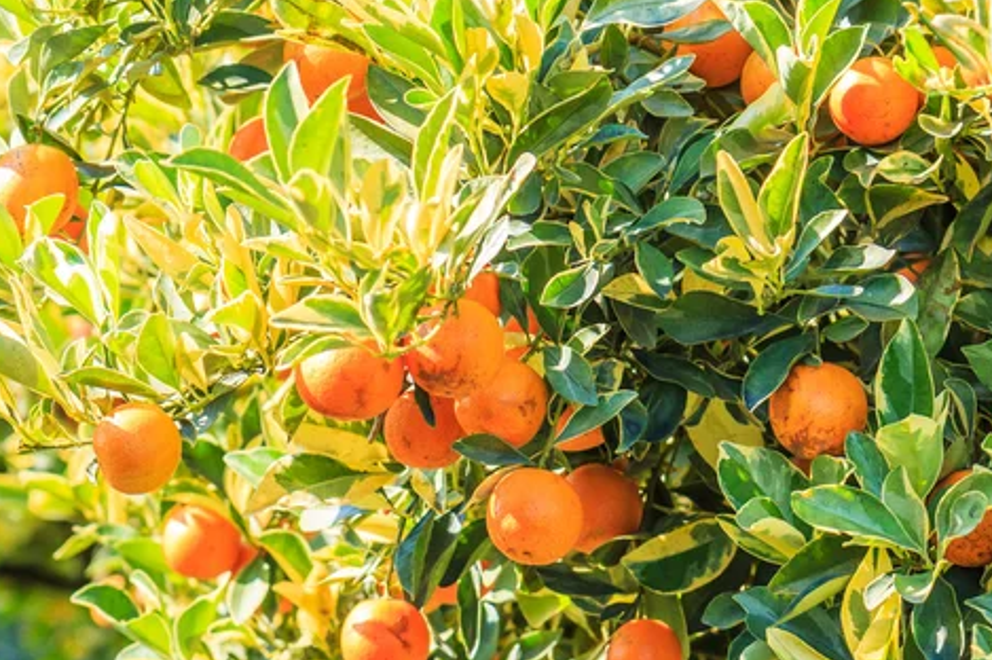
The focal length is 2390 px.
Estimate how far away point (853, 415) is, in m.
0.965
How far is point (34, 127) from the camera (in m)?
1.051
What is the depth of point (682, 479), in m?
1.127
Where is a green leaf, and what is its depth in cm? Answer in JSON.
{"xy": [851, 515], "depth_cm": 90.0}
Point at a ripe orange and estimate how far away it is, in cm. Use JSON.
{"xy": [350, 381], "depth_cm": 90.8}
